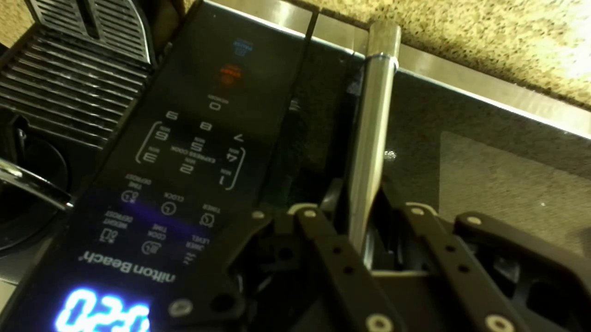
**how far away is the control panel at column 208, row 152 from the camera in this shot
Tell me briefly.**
The z-distance from the camera to the control panel at column 208, row 152 is 0.175 m.

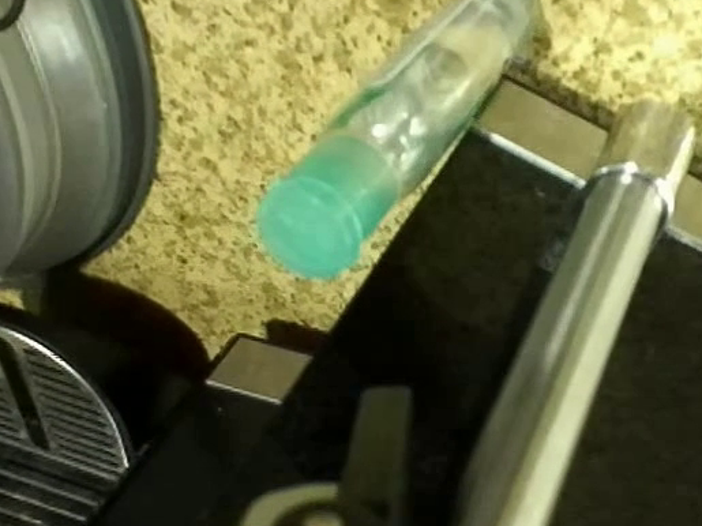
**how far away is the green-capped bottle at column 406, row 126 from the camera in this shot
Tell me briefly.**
The z-distance from the camera to the green-capped bottle at column 406, row 126 is 0.223 m.

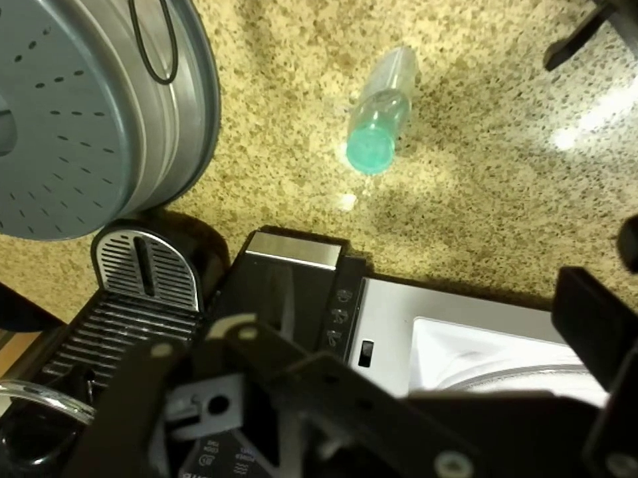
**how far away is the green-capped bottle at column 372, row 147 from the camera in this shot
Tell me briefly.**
The z-distance from the camera to the green-capped bottle at column 372, row 147 is 0.227 m.

